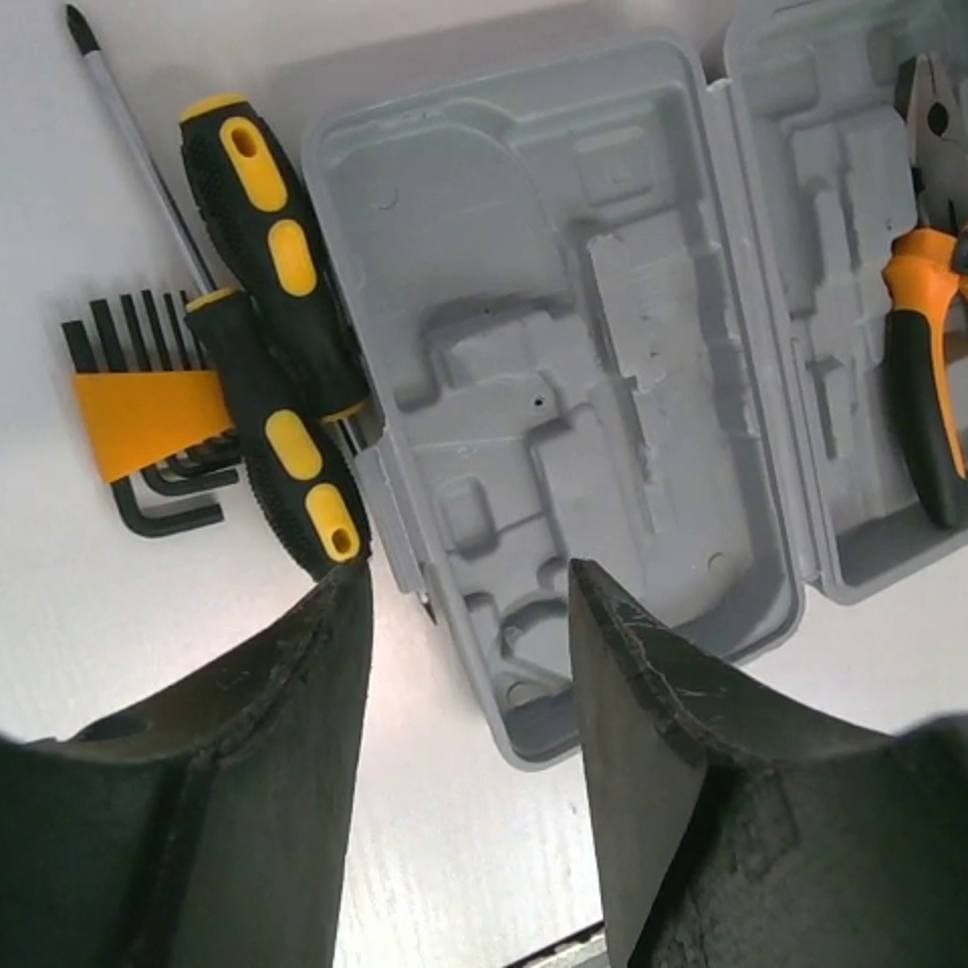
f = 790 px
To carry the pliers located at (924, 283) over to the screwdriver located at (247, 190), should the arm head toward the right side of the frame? no
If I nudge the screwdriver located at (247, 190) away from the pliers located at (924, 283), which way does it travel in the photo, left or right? left
